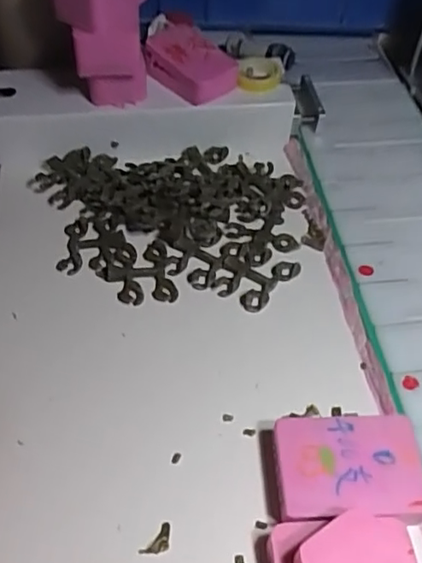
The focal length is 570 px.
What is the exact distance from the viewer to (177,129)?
1.650 ft

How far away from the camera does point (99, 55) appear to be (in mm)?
452

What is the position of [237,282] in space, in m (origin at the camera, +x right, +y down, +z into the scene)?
(0.019, 0.002, 0.415)

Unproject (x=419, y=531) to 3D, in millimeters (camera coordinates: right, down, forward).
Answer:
(116, 139, 305)

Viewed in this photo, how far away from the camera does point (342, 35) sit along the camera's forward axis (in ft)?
2.282

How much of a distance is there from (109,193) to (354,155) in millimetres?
212

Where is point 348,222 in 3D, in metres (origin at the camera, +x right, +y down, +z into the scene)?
(0.106, -0.044, 0.461)

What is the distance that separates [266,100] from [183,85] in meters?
0.072

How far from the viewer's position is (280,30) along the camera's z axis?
68.5 centimetres

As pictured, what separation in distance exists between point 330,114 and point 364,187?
0.330ft

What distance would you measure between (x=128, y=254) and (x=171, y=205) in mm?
51

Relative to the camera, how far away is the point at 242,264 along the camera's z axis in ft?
1.395

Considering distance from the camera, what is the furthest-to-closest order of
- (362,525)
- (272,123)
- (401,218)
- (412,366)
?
(272,123) > (401,218) > (412,366) > (362,525)

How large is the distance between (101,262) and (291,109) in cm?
21.5

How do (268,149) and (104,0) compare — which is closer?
(104,0)

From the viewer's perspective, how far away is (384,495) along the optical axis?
29.5cm

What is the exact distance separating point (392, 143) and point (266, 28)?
242 mm

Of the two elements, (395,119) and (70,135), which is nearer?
(70,135)

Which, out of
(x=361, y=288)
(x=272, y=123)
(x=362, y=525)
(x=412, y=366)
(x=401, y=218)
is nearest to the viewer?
(x=362, y=525)

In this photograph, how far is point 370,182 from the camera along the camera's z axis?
49.3cm

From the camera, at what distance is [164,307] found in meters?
0.406

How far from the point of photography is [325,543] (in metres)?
0.263

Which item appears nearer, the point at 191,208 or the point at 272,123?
the point at 191,208
